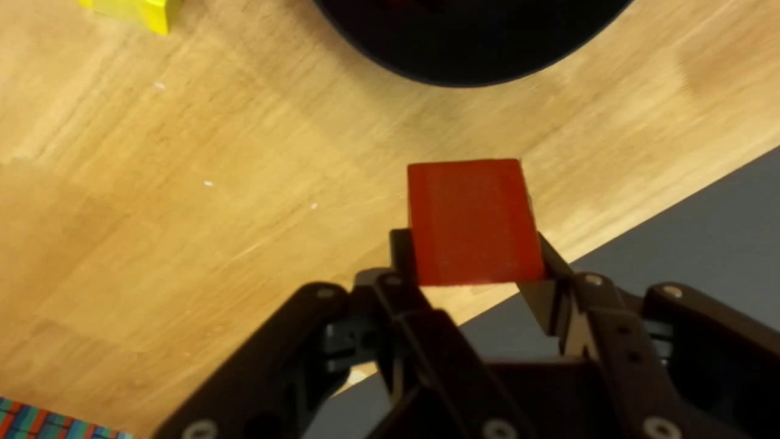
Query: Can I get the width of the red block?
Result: 0.040 m
